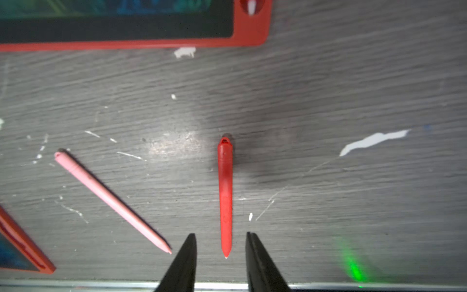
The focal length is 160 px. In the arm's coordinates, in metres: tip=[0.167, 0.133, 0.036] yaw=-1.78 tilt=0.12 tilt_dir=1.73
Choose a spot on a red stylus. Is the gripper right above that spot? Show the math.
Red stylus: pixel (226, 196)
Going straight down, the gripper lands at: (233, 202)
Offset right in the picture ≈ -0.005 m
Offset up in the picture ≈ 0.006 m
Picture right, in the arm's axes = (cos(yaw), sin(yaw)) = (cos(-1.78), sin(-1.78)) = (-0.208, -0.978)
Picture up, in the arm's axes = (-sin(yaw), cos(yaw)) = (0.978, -0.208)
Move = offset right · picture right + offset up · picture up = -0.005 · (-0.208, -0.978) + 0.006 · (0.978, -0.208) = (0.007, 0.004) m
Target = tip + move = (0.167, 0.133) + (0.007, 0.004) = (0.174, 0.137) m
Length of the move = √(0.007² + 0.004²) = 0.008 m
Lined up (within 0.02 m)? 0.008 < 0.02, so yes
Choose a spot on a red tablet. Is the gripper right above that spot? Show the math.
Red tablet: pixel (125, 45)
Going straight down, the gripper lands at: (233, 202)
Offset right in the picture ≈ -0.053 m
Offset up in the picture ≈ 0.092 m
Picture right, in the arm's axes = (cos(yaw), sin(yaw)) = (cos(-1.78), sin(-1.78)) = (-0.208, -0.978)
Picture up, in the arm's axes = (-sin(yaw), cos(yaw)) = (0.978, -0.208)
Move = offset right · picture right + offset up · picture up = -0.053 · (-0.208, -0.978) + 0.092 · (0.978, -0.208) = (0.101, 0.033) m
Target = tip + move = (0.167, 0.133) + (0.101, 0.033) = (0.268, 0.166) m
Length of the move = √(0.101² + 0.033²) = 0.106 m
Lined up (within 0.02 m)? 0.106 ≥ 0.02, so no
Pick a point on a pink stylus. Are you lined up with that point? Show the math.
Pink stylus: pixel (111, 199)
Going straight down, the gripper lands at: (233, 202)
Offset right in the picture ≈ -0.098 m
Offset up in the picture ≈ -0.007 m
Picture right, in the arm's axes = (cos(yaw), sin(yaw)) = (cos(-1.78), sin(-1.78)) = (-0.208, -0.978)
Picture up, in the arm's axes = (-sin(yaw), cos(yaw)) = (0.978, -0.208)
Move = offset right · picture right + offset up · picture up = -0.098 · (-0.208, -0.978) + (-0.007) · (0.978, -0.208) = (0.014, 0.097) m
Target = tip + move = (0.167, 0.133) + (0.014, 0.097) = (0.181, 0.230) m
Length of the move = √(0.014² + 0.097²) = 0.098 m
Lined up (within 0.02 m)? 0.098 ≥ 0.02, so no
